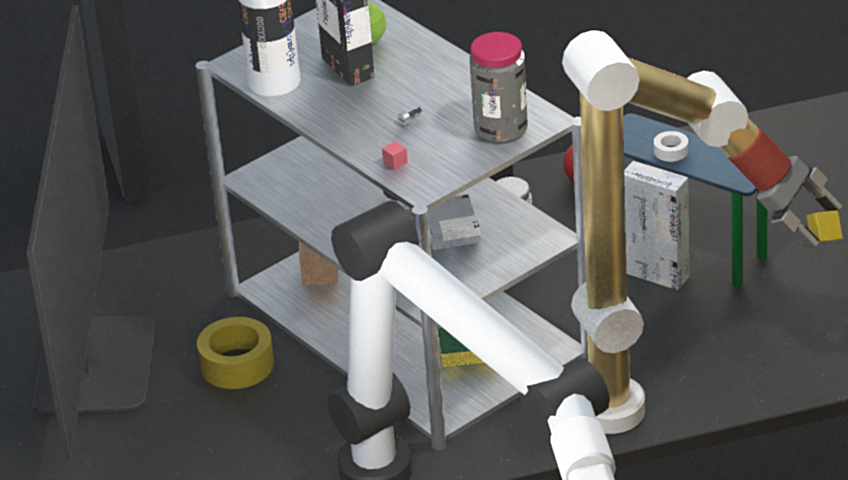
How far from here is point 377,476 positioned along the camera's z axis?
166.83 inches

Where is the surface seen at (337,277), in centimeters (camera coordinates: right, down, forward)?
(-13.4, 5.8, 463.0)

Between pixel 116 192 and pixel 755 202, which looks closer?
pixel 755 202

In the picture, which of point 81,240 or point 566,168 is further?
point 566,168

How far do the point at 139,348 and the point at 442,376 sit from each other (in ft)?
1.545

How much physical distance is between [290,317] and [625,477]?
3.093 feet

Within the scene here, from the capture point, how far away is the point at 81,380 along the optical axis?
4.368 meters

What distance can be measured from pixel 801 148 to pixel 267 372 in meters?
0.987

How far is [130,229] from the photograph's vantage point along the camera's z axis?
5949mm

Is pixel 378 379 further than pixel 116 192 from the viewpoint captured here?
No

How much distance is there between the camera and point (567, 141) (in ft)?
19.980

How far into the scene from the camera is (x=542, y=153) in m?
6.062

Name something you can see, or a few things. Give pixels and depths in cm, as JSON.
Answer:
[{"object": "block", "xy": [825, 226], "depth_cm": 430.1}, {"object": "box", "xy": [657, 225], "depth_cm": 452.9}]

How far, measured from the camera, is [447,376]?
4.442 metres

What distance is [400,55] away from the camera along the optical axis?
4378mm

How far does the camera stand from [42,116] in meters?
6.284

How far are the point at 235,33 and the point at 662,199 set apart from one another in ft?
7.126

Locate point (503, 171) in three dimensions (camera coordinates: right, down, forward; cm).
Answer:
(12.5, -10.8, 471.0)
